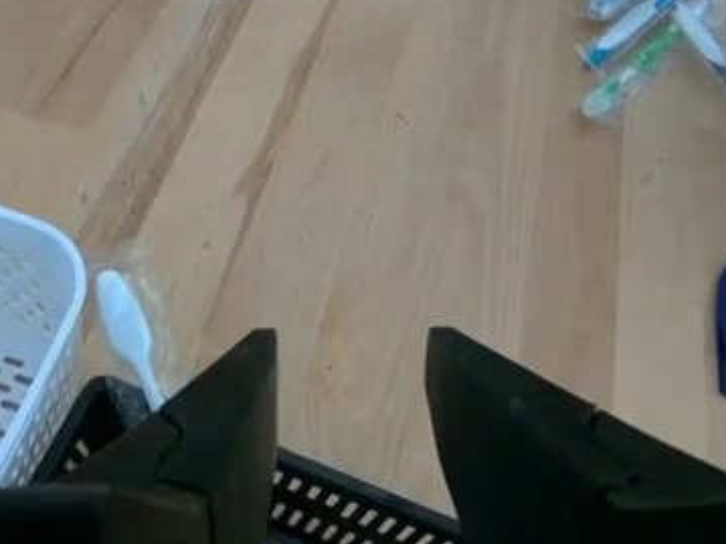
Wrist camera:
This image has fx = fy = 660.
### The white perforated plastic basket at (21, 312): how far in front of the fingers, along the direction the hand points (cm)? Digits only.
13.3

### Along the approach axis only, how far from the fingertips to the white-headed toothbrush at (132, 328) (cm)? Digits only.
9.4

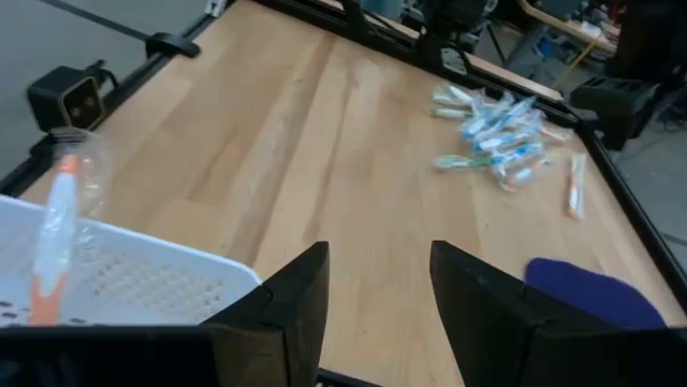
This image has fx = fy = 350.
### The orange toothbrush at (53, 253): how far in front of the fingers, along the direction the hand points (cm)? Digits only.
5.0

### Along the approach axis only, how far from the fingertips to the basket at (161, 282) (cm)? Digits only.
8.1

